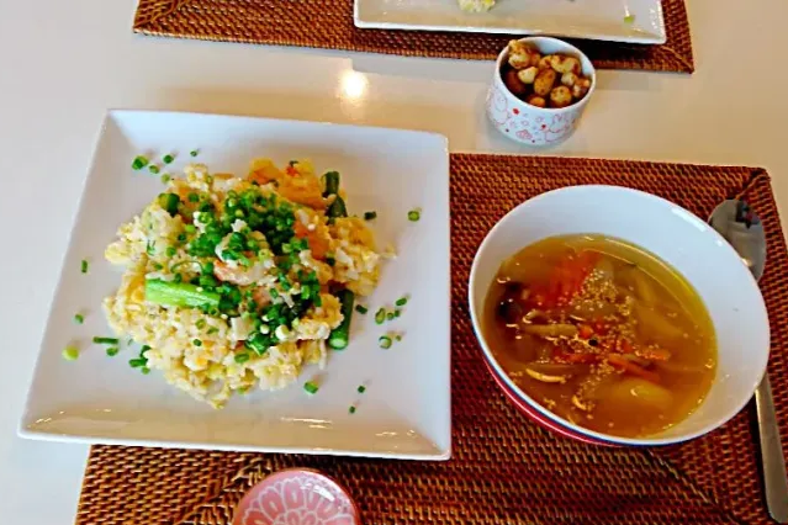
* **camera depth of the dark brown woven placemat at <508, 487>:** 457 mm.
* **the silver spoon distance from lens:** 471 mm.
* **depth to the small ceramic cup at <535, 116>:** 544 mm.
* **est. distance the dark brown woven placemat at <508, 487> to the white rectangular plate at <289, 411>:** 124 mm.
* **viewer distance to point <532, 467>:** 463 mm.
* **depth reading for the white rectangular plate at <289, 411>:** 464 mm.
